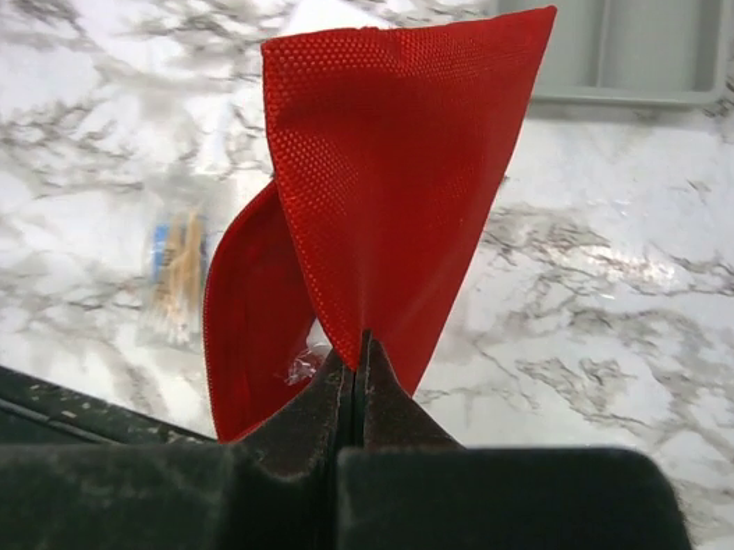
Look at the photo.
From this vantage point, how far off is pixel (646, 176)? Tell me briefly.
Answer: 35.5 cm from the camera.
From this vantage point, how far off is pixel (548, 117)? Tell me briefly.
Answer: 37.0 cm from the camera.
From this vantage point, how far off is pixel (690, 361)? Tell me briefly.
Answer: 34.3 cm from the camera.
From this vantage point, how far off is pixel (396, 329)? Tell me briefly.
Answer: 15.1 cm from the camera.
